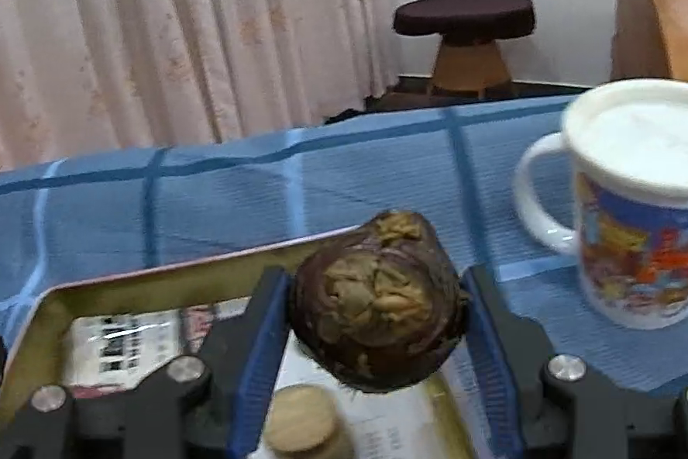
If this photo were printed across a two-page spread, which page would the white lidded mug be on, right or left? right
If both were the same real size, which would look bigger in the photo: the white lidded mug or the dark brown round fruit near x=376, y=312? the dark brown round fruit
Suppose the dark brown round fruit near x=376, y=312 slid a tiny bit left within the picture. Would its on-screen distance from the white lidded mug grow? yes
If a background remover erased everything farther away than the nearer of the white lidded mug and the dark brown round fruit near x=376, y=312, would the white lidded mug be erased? yes
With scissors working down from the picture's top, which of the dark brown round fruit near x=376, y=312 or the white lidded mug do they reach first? the white lidded mug
